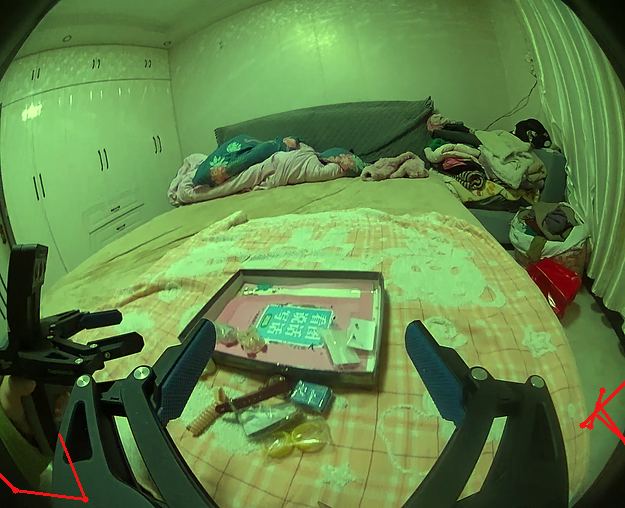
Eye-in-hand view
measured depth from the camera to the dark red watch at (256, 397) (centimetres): 25
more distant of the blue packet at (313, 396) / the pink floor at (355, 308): pink floor
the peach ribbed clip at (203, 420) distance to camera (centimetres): 23
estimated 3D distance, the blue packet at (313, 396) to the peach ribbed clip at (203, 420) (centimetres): 15
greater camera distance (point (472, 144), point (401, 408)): point (472, 144)
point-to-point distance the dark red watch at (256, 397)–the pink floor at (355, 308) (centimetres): 23
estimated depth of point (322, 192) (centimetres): 126
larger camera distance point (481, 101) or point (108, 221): point (108, 221)
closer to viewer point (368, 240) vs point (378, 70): point (368, 240)
